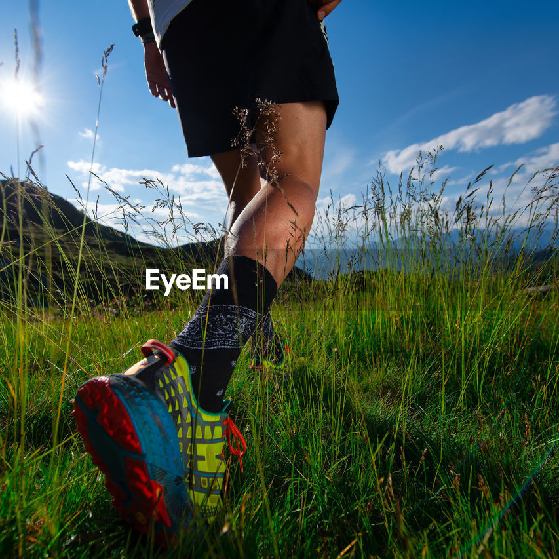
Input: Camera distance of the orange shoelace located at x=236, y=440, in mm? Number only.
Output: 583
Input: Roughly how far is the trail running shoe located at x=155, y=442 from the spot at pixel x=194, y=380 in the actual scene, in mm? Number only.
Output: 91
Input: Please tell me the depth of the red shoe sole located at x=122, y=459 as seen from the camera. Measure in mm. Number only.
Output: 449
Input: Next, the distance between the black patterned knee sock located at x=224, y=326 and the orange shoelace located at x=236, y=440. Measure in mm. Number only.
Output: 155
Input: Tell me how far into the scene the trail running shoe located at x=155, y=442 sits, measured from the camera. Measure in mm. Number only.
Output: 460
